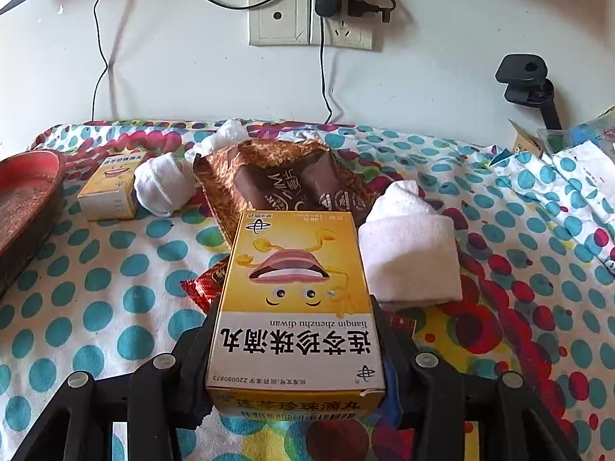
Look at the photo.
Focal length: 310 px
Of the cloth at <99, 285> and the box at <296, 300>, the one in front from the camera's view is the box.
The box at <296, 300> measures 5 centimeters across.
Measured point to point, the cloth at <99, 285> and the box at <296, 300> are 17 centimeters apart.
